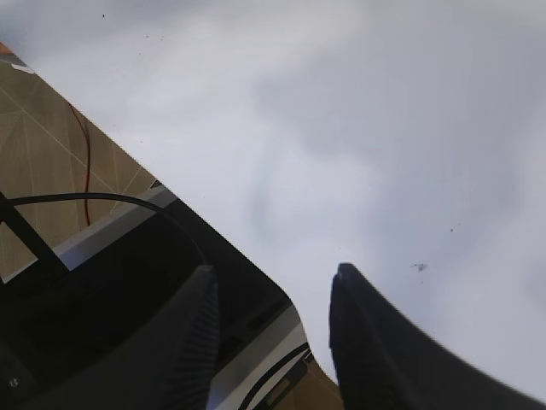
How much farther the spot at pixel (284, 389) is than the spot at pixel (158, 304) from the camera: 40 cm.
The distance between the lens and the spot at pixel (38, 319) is 39 cm.
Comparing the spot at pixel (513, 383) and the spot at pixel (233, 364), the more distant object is the spot at pixel (233, 364).
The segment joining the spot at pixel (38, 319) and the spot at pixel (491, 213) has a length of 39 cm.
